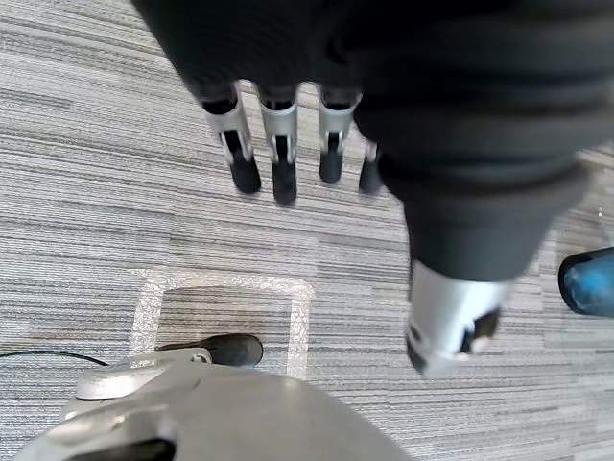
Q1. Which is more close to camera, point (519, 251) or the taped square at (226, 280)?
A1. point (519, 251)

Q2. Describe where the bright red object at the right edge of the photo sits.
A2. The object at the right edge is blue and black, not bright red, and it sits on the carpet.

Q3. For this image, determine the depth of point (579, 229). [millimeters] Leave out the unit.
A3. 893

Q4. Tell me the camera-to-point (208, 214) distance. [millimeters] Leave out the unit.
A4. 557

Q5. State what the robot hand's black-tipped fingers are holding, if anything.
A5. Nothing visible

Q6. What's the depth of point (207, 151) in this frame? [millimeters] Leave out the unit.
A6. 574

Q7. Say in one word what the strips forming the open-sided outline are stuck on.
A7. Carpet

